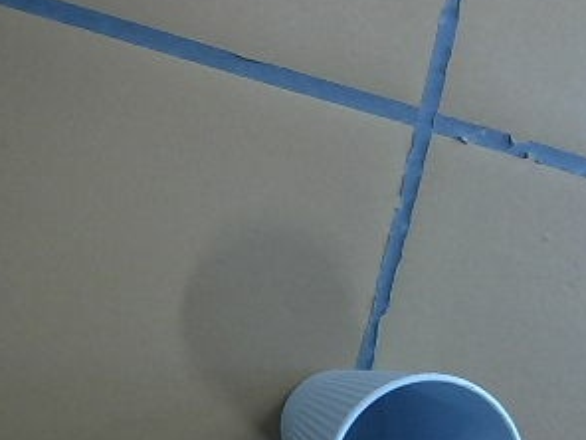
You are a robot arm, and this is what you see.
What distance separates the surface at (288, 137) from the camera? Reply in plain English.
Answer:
Roughly 18.0 in from the viewpoint.
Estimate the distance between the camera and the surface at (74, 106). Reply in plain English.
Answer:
Around 16.7 in.
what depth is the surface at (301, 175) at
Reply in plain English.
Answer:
Its depth is about 18.0 in.
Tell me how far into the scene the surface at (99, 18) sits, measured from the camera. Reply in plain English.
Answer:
Depth: 16.9 in.
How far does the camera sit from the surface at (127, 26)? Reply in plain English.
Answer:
Estimated at 17.1 in.
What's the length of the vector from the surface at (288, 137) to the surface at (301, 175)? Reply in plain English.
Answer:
It's about 0.8 in.
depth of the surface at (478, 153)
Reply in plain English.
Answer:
Estimated at 19.2 in.
